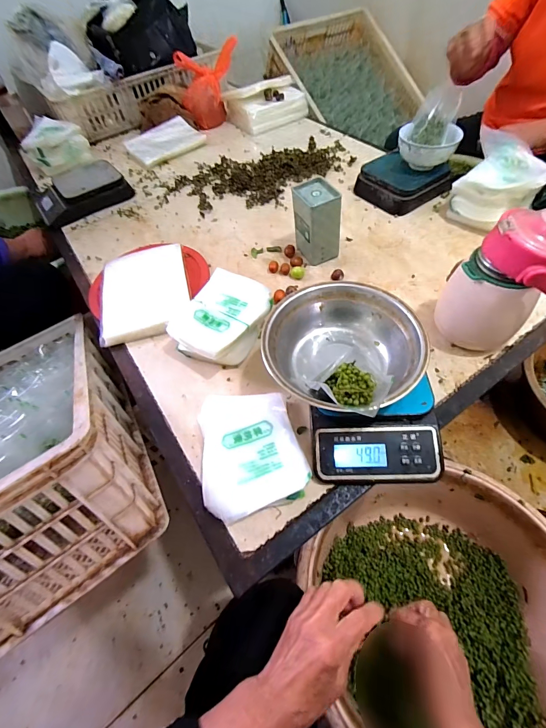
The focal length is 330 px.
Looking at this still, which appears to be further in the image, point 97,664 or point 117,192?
point 117,192

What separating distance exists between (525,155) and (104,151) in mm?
1103

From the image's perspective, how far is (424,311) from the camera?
1.790ft

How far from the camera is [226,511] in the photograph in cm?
36.4

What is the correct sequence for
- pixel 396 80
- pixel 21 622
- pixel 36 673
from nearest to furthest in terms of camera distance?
pixel 21 622 → pixel 36 673 → pixel 396 80

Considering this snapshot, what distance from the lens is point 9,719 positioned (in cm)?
61.9

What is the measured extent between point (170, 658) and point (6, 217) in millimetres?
1259

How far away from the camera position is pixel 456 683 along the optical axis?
32.3cm

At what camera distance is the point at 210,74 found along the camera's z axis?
0.996 metres

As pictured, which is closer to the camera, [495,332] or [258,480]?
[258,480]

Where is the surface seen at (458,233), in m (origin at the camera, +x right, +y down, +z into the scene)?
(0.370, -0.260, 0.649)

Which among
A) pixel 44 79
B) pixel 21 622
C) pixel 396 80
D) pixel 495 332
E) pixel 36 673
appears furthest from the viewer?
pixel 396 80

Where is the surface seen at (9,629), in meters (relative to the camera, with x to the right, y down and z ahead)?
(-0.261, 0.263, 0.323)

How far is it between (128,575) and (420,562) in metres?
0.636

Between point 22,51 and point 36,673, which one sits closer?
point 36,673

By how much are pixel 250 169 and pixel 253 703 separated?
96.9cm

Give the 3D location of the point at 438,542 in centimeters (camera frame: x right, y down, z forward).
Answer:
(29.9, 32.2, 58.8)

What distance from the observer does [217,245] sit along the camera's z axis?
2.287 feet

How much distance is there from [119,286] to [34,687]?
81.0 cm

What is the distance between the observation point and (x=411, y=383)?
1.145 feet

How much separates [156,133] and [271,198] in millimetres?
510

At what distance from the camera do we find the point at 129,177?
2.936ft

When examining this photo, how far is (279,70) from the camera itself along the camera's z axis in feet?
3.975
